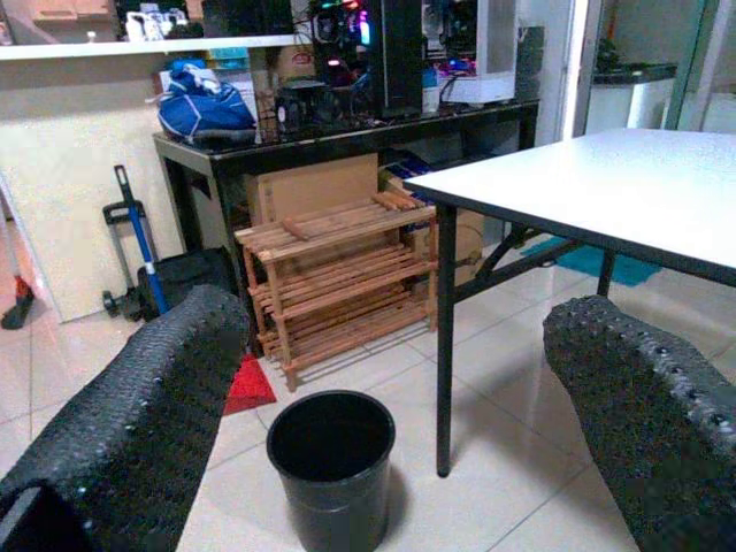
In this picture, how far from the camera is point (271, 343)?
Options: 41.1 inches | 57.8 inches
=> 57.8 inches
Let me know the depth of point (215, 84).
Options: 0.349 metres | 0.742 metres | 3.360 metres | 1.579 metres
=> 1.579 metres
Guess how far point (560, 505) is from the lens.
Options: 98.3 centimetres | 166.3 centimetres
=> 98.3 centimetres
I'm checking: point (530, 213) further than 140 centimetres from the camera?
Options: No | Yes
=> No
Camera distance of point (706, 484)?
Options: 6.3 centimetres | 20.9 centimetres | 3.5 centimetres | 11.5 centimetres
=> 6.3 centimetres
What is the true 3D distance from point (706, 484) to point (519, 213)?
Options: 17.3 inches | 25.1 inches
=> 25.1 inches
